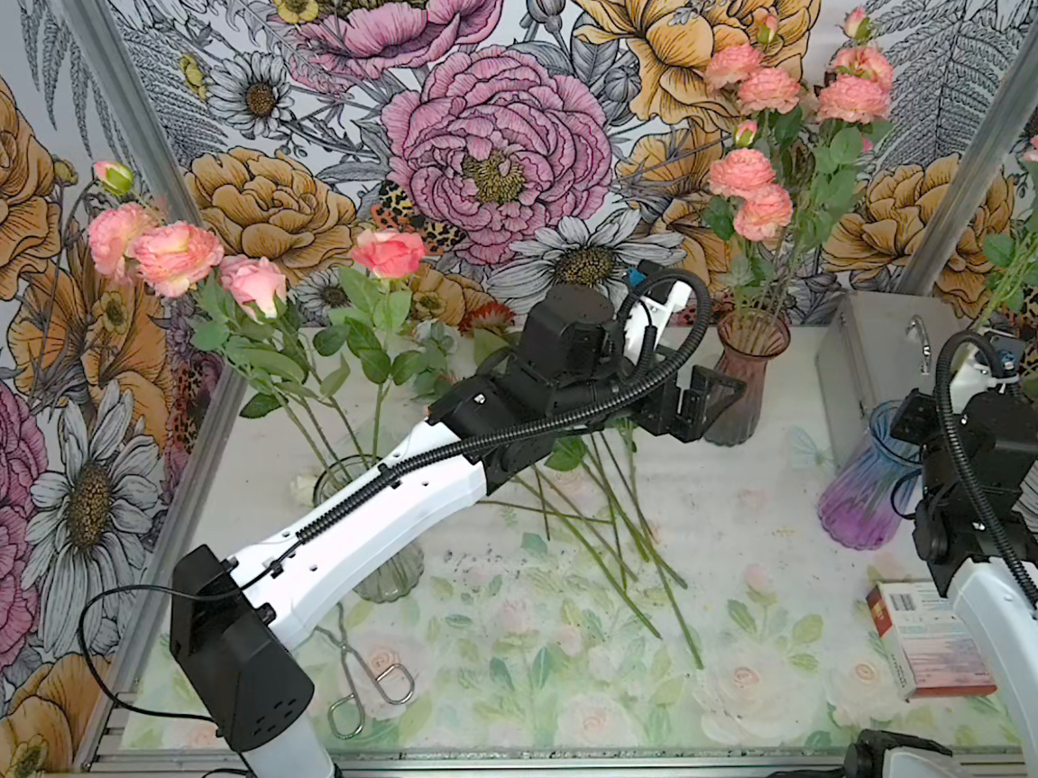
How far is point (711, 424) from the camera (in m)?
0.626
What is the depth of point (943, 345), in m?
0.560
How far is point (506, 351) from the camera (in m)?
0.560
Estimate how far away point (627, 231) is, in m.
1.121
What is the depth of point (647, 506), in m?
1.013
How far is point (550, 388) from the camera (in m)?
0.536
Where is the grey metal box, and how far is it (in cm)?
(873, 350), 100.1 cm
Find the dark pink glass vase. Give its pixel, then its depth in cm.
(749, 336), 98.3 cm
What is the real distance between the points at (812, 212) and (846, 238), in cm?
33.3
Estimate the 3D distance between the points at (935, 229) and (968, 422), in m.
0.636
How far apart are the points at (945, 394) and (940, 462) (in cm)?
15.3
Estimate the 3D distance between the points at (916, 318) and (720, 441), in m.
0.327
